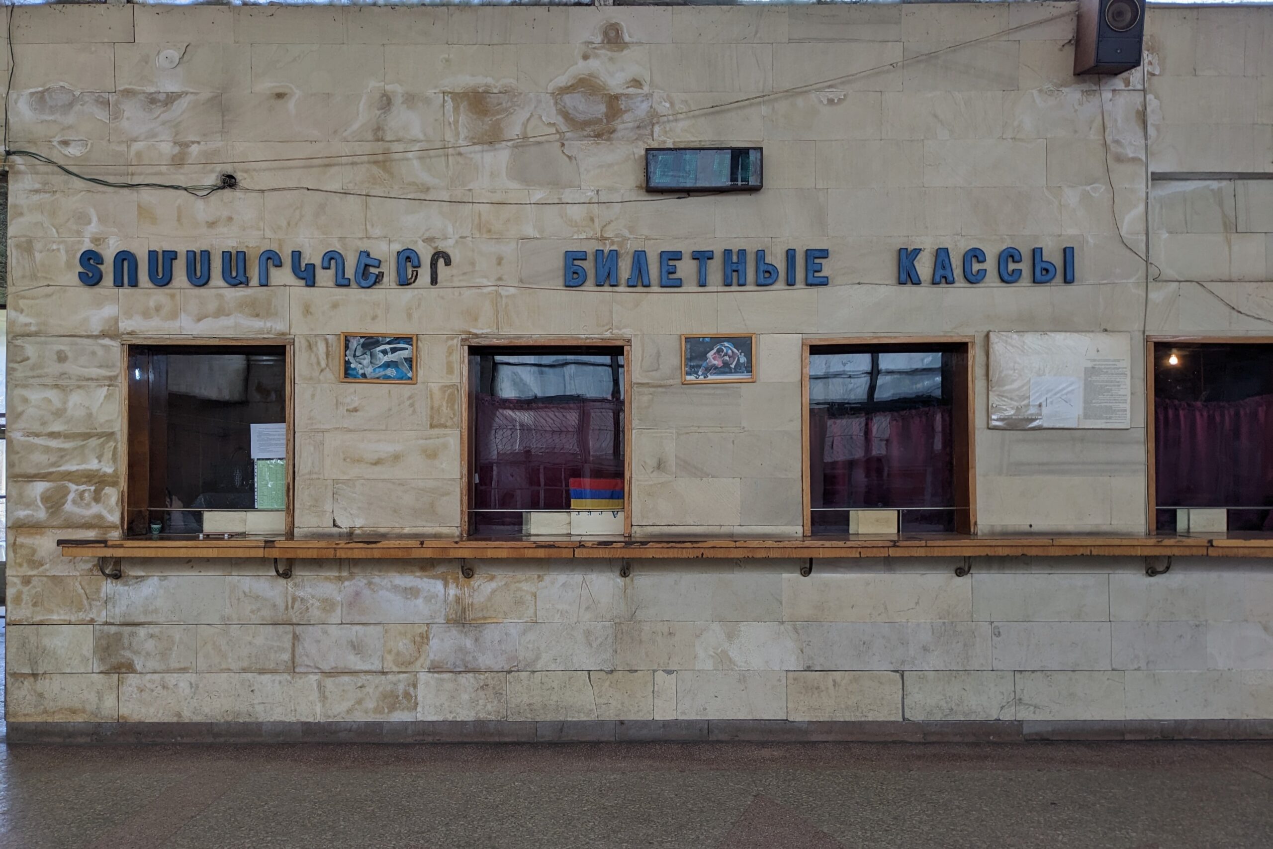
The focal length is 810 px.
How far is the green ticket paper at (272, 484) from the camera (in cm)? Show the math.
Edges: (270, 459), (270, 509)
Actual size ≈ 39.5 cm
Apparent size = 509 − 459 = 50 px
Depth = focal length × actual size / apparent size = 810 × 39.5 / 50 = 639.9 cm
